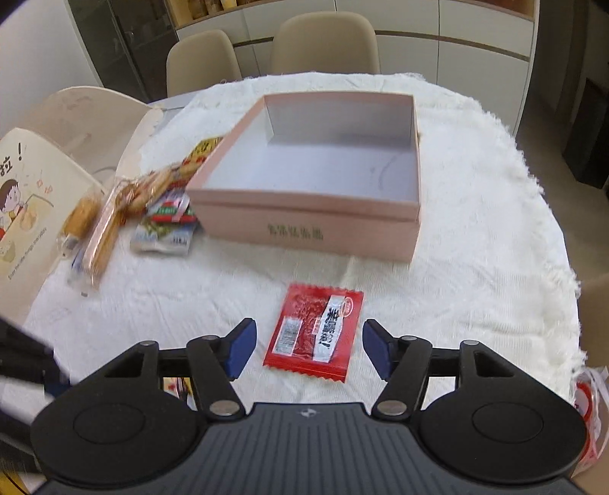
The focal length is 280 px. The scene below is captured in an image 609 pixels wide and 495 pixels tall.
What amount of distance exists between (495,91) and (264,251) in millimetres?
1235

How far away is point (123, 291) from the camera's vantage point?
0.824 ft

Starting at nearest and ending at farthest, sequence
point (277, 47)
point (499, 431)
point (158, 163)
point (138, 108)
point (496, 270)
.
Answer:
point (499, 431) < point (496, 270) < point (158, 163) < point (138, 108) < point (277, 47)

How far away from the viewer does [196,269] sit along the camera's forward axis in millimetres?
252

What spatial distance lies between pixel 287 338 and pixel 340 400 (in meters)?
0.059

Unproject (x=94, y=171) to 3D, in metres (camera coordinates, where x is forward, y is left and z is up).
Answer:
(0.462, 0.466, 0.190)

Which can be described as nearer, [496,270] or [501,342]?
[501,342]

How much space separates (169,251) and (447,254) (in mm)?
260

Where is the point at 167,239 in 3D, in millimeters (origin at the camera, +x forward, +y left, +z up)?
(261, 143, 19)

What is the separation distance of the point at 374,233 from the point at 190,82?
4.203 feet

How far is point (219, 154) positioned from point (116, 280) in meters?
0.179

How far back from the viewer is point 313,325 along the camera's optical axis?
0.201m

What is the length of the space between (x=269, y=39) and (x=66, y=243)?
46.15 inches

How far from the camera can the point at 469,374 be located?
6.3 cm

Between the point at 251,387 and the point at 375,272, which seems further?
the point at 375,272

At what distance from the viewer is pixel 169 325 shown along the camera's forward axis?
0.221 m

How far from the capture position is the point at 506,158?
0.926ft

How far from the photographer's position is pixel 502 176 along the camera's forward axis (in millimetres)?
265

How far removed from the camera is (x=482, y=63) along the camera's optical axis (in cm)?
77.3

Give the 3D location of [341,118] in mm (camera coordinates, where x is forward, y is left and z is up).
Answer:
(323, -41, 176)

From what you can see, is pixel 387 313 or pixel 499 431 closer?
pixel 499 431

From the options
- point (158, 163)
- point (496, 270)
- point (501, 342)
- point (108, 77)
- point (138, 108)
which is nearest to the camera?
point (501, 342)

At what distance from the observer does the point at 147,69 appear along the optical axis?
1141mm
